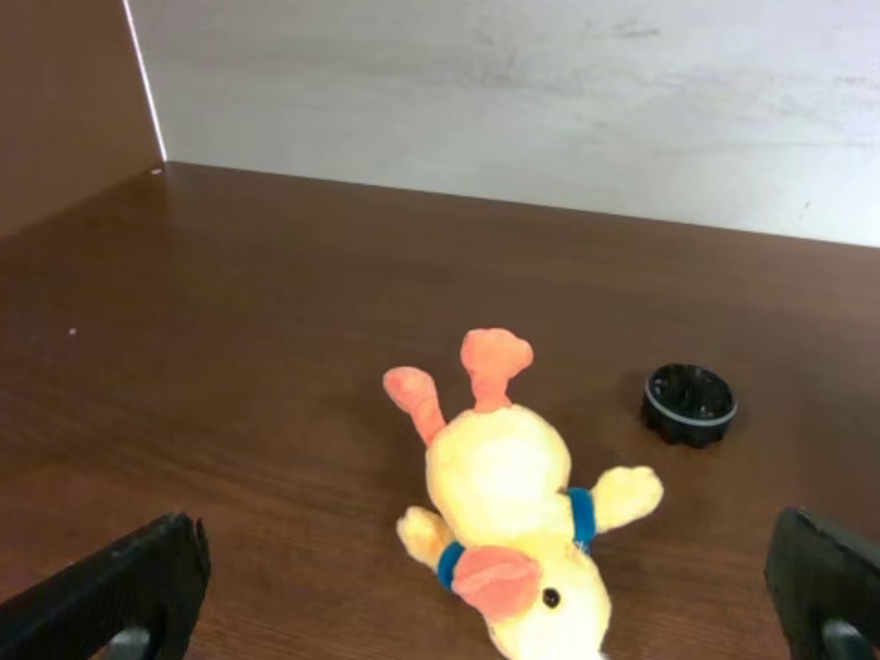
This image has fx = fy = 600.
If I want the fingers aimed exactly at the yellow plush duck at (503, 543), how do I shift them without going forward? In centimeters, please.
right: 0.5 cm; down: 10.9 cm
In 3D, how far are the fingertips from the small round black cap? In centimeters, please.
28.3 cm
